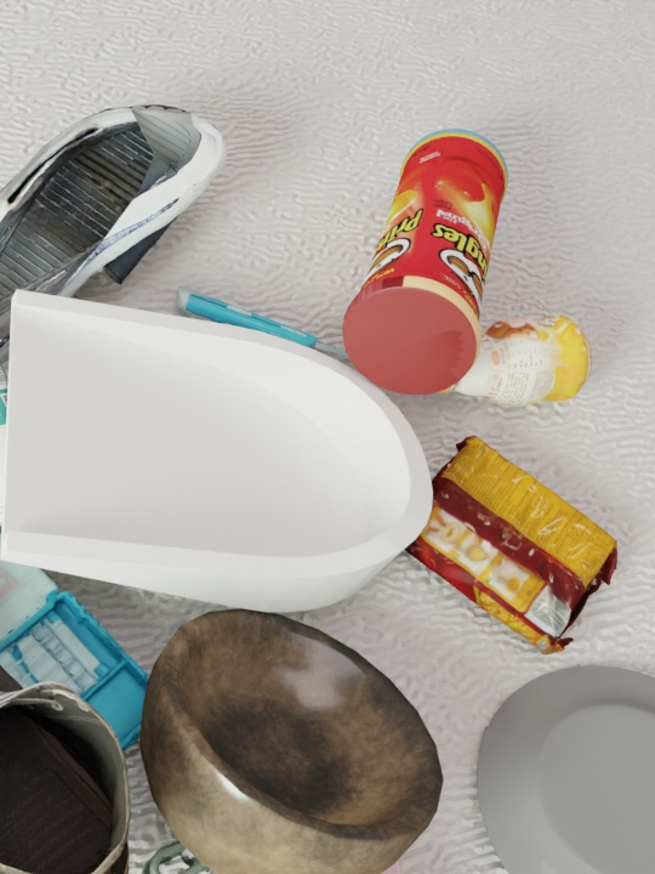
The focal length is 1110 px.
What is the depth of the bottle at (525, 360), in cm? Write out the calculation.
Opposite edges: (443, 390), (584, 383)
True size parallel to the image plane: about 9.9 cm
Size in pixels = sqrt((584 - 443)^2 + (390 - 383)^2) = 141 px
Depth = focal length * true size / size in pixels = 1110 * 9.9 / 141 = 77.9 cm
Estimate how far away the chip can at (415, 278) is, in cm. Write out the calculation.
Opposite edges: (446, 130), (400, 394)
True size parallel to the image plane: about 18.5 cm
Size in pixels = sqrt((446 - 400)^2 + (394 - 130)^2) = 268 px
Depth = focal length * true size / size in pixels = 1110 * 18.5 / 268 = 76.6 cm
